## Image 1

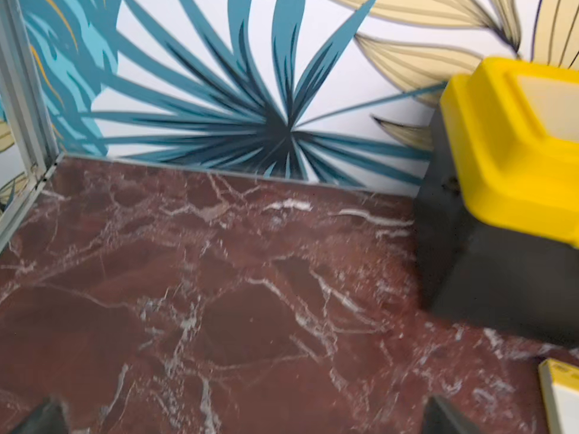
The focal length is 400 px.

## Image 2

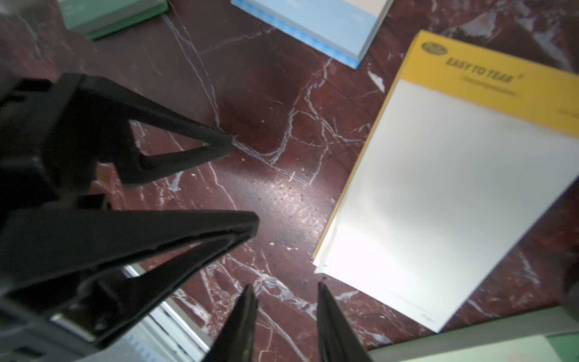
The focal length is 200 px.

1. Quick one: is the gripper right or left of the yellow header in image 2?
left
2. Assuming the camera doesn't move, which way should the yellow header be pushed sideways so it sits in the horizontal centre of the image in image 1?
left
